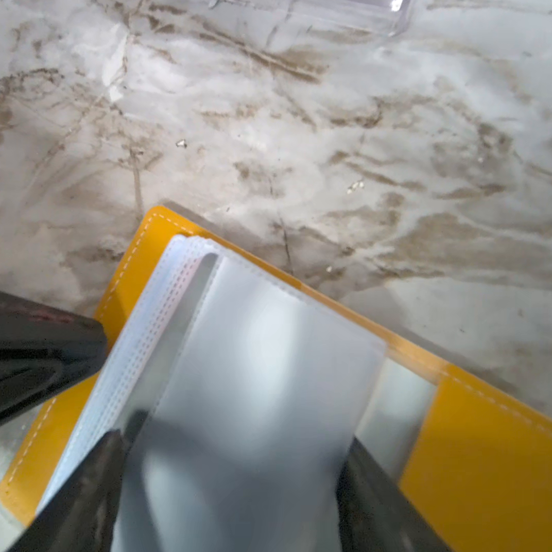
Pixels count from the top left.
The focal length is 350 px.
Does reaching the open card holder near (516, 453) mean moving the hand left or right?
Easy: right.
